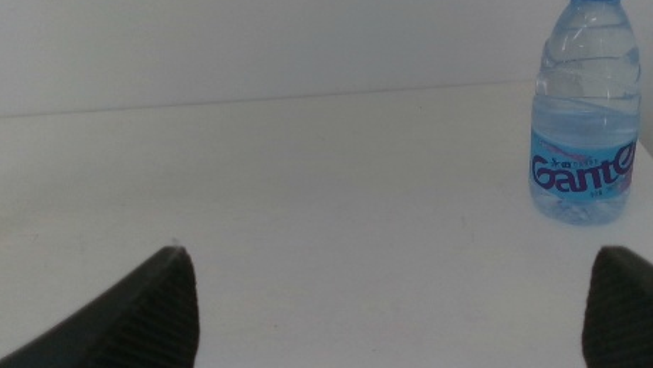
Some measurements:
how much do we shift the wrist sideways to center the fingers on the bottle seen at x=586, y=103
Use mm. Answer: 129 mm to the right
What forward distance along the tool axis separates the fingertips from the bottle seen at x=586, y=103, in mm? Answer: 262 mm
